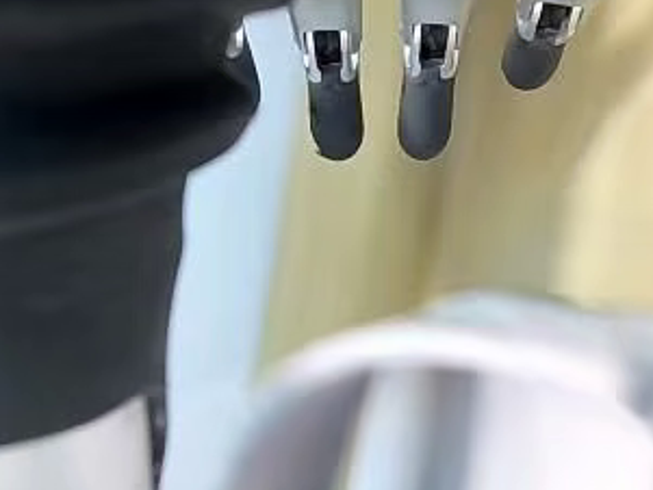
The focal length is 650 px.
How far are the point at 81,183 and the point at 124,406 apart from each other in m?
0.023

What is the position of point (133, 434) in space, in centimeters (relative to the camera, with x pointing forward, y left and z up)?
(6.6, 1.8, -1.8)

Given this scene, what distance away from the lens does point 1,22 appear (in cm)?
4.4

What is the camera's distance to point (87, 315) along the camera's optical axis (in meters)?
0.058

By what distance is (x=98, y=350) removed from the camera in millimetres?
60

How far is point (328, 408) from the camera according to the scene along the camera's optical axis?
9.8 centimetres

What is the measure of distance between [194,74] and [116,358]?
26mm

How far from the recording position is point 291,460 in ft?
0.326

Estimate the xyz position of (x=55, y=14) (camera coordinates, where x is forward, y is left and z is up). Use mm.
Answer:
(45, 18, 16)

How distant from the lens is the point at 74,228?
0.054 m

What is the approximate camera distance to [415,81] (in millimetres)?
151

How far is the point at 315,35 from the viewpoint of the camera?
12.5 centimetres

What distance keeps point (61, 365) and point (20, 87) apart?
23 mm

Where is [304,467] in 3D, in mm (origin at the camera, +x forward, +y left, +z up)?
(103, 3, -33)

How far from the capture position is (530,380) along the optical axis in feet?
0.315

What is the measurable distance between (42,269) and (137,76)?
0.017 meters

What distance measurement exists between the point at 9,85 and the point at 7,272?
0.047 ft

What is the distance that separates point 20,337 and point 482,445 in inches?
3.11
